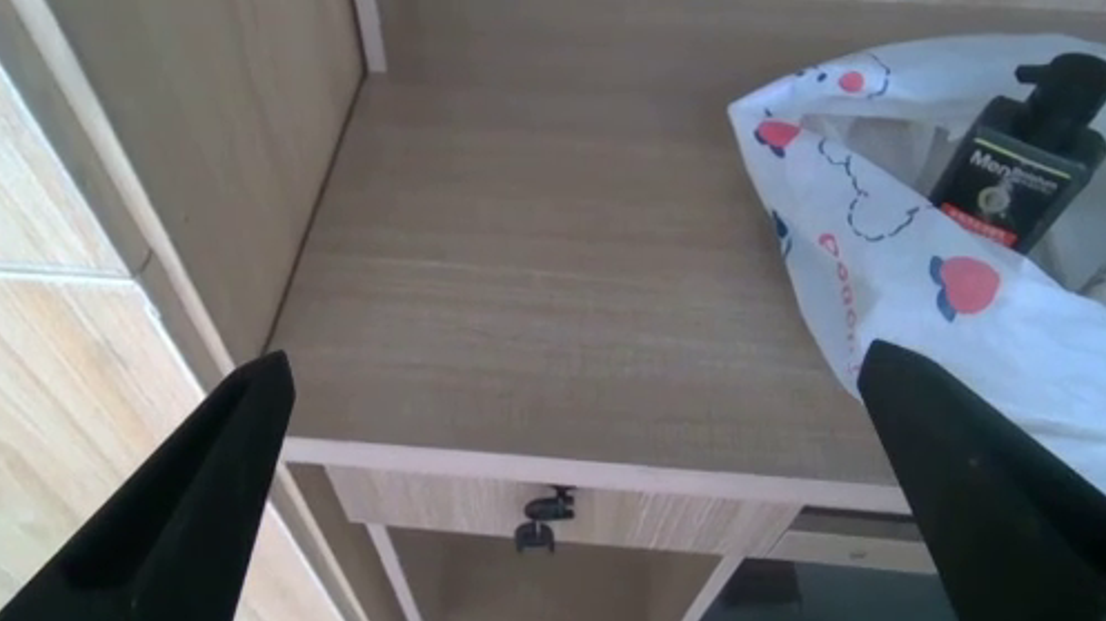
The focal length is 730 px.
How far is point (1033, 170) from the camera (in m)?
0.376
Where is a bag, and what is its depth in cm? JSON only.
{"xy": [1055, 359], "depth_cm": 31.7}
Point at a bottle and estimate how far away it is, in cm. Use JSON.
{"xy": [1027, 159], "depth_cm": 37.5}
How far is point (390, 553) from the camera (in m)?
0.604
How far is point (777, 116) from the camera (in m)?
0.437
